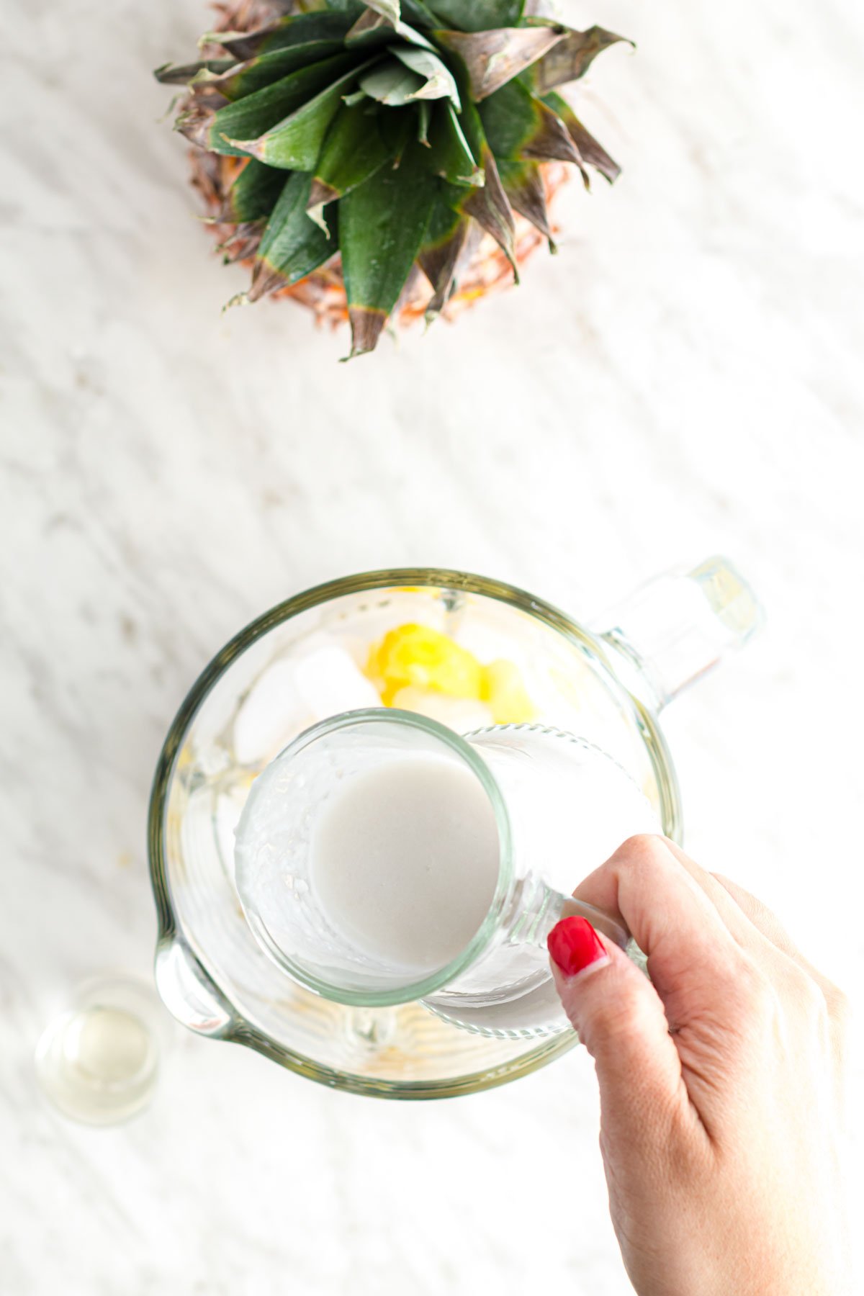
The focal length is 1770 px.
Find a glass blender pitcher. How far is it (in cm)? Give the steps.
Position in the image: (341, 678)
Endpoints: (175, 1015), (719, 559)
Span in the image = sqrt((719 - 175)^2 + (1015 - 559)^2) = 710 px
Actual span: about 19.4 cm
Depth = focal length * actual span / span in the image = 1770 * 19.4 / 710 = 48.4 cm
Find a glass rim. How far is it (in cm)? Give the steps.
Position in the image: (194, 705)
Endpoints: (299, 1075), (451, 569)
Span in the image = sqrt((451 - 299)^2 + (1075 - 569)^2) = 528 px
Actual span: about 14.2 cm
Depth = focal length * actual span / span in the image = 1770 * 14.2 / 528 = 47.6 cm
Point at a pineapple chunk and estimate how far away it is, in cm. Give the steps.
Position in the image: (444, 675)
Endpoints: (369, 654), (533, 705)
Span in the image = sqrt((533 - 369)^2 + (705 - 654)^2) = 172 px
Actual span: about 4.7 cm
Depth = focal length * actual span / span in the image = 1770 * 4.7 / 172 = 48.4 cm
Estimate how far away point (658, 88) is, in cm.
53.0
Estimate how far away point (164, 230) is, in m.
0.525
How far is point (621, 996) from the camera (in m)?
0.370
